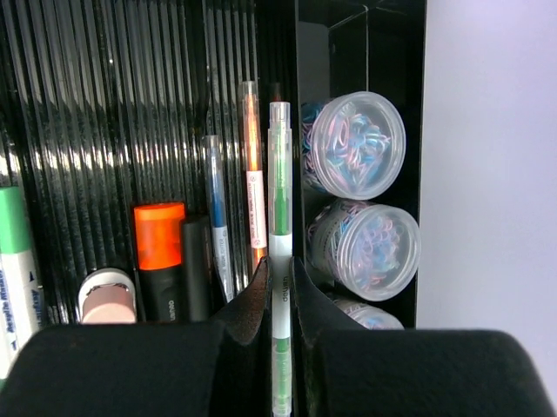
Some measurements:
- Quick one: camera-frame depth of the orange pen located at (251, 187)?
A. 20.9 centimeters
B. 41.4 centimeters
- A. 20.9 centimeters
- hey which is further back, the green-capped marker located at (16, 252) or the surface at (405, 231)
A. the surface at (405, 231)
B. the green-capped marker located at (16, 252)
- A. the surface at (405, 231)
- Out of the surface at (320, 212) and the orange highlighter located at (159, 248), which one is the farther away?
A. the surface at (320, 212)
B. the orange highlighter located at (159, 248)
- A. the surface at (320, 212)
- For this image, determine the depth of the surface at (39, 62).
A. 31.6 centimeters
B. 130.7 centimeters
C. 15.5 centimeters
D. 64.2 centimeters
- C. 15.5 centimeters
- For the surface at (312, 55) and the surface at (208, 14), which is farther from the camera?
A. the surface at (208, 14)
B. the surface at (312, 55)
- B. the surface at (312, 55)
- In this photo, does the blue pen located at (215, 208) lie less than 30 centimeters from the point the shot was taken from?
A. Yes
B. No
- A. Yes
